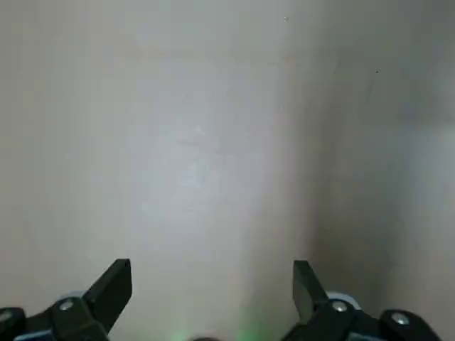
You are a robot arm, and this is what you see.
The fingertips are 410 millimeters off the tabletop.
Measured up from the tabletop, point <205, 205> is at 0 millimeters.
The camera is 547 millimeters above the tabletop.
